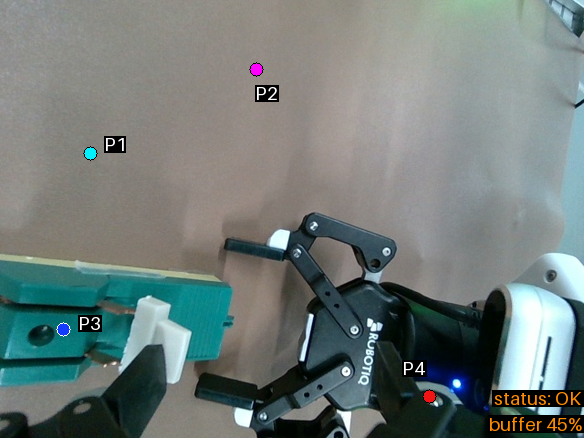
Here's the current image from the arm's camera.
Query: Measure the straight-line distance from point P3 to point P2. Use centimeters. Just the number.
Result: 18.4
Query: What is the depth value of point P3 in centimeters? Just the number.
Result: 14.5
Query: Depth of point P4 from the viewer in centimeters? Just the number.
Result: 10.5
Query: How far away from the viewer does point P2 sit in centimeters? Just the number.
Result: 23.3
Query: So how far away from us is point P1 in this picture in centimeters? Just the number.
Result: 18.5
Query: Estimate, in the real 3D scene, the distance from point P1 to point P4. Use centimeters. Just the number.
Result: 19.0
